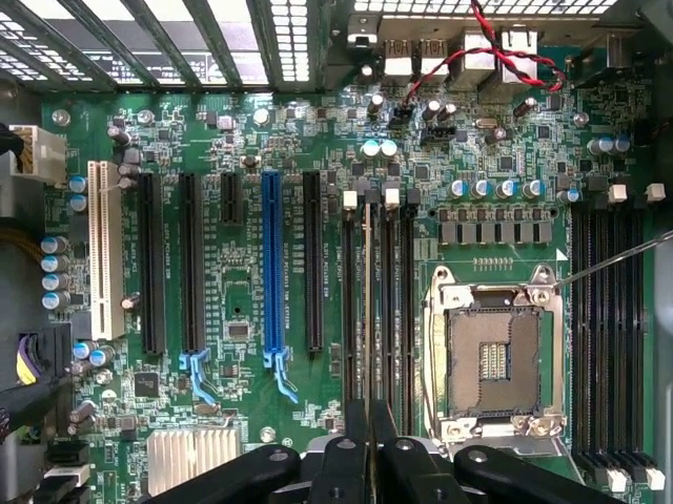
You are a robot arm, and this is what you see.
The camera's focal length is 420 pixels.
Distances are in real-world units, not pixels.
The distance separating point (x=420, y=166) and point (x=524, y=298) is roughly 9.1 centimetres.
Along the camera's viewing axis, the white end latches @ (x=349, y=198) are 19.9 centimetres out.
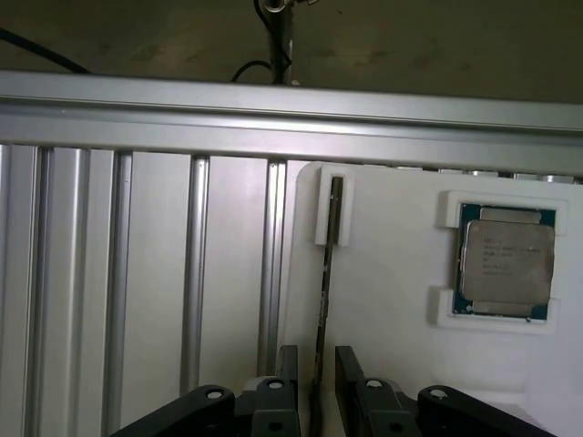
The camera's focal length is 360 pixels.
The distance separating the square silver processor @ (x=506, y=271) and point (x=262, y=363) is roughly 12.7 centimetres.
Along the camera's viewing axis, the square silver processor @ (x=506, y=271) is 16.4 centimetres out.
